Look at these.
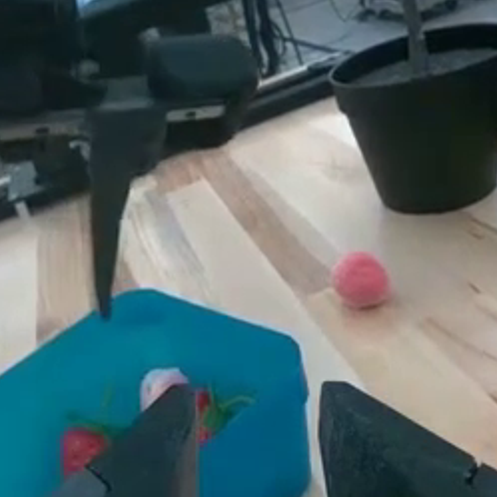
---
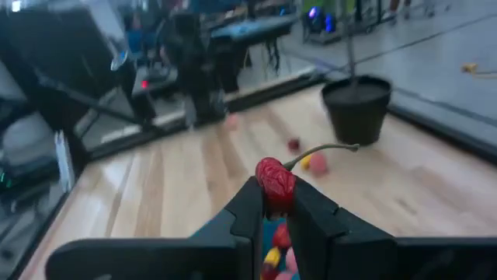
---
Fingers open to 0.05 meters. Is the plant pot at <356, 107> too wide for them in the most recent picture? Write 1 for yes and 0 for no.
1
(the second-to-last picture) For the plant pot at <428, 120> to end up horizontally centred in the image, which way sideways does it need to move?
left
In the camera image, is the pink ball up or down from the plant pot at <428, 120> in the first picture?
down
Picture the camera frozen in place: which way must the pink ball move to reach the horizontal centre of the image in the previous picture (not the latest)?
left
